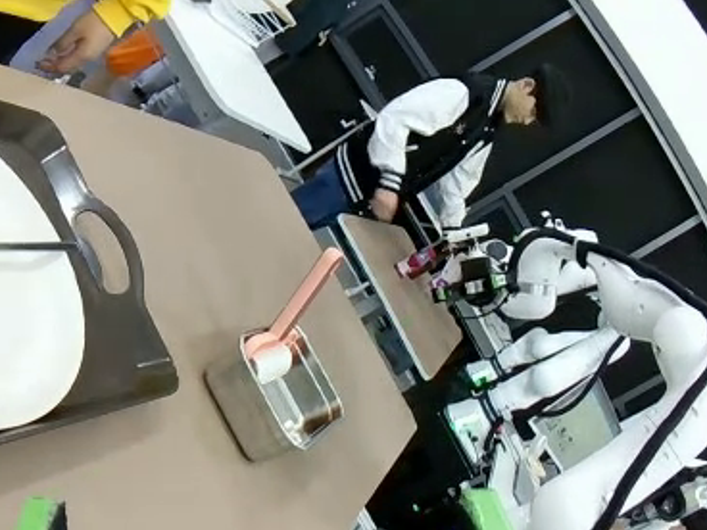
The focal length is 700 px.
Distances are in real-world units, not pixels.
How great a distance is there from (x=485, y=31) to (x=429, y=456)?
307.0 cm

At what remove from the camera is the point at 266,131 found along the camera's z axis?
151.2cm

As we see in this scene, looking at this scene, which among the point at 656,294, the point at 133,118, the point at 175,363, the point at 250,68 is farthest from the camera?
the point at 250,68

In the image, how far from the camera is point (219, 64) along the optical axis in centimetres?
146.5

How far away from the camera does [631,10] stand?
3855 mm

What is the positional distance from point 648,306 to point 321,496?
2.079 ft

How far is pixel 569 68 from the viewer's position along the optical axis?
4151mm

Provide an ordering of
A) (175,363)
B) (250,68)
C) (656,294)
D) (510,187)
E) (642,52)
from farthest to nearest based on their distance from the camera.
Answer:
(510,187) > (642,52) > (250,68) > (656,294) > (175,363)

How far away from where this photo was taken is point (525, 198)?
4361 millimetres

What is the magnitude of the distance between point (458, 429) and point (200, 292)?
157.0cm

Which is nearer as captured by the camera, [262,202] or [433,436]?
[262,202]

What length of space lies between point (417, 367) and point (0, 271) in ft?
5.766

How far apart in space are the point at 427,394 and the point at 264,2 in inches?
49.04

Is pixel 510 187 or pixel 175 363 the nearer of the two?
pixel 175 363

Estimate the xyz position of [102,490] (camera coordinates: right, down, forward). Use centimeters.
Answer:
(-17.1, 15.5, 44.2)

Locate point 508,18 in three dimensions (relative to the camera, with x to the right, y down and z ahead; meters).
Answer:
(1.008, -1.561, 4.200)

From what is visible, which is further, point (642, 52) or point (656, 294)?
point (642, 52)

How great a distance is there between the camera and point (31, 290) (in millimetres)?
461

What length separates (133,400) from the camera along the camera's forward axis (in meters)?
0.491

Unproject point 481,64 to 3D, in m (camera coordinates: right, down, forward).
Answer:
(0.830, -1.271, 4.289)

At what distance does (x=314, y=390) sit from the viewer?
0.792 meters

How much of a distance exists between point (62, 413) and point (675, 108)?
13.709ft

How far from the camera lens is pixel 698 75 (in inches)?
149.18
